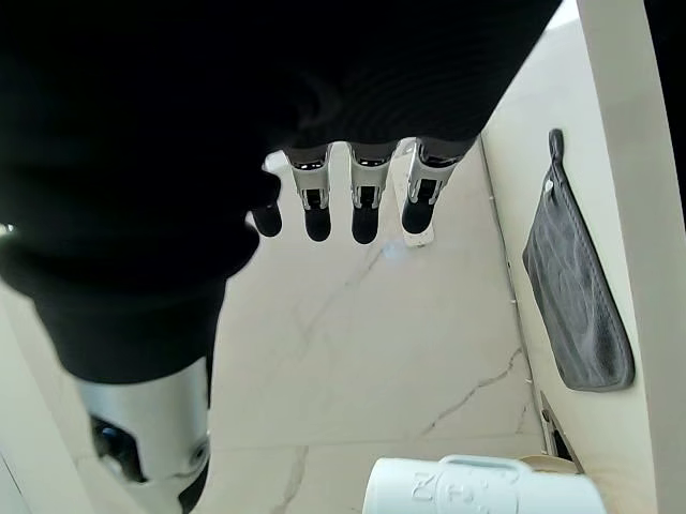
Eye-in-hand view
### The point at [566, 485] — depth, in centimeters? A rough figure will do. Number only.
21

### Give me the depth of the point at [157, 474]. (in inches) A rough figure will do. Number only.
3

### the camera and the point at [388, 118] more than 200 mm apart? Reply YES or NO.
NO

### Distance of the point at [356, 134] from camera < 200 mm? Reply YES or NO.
YES

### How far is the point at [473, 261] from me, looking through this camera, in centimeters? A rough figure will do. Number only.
82

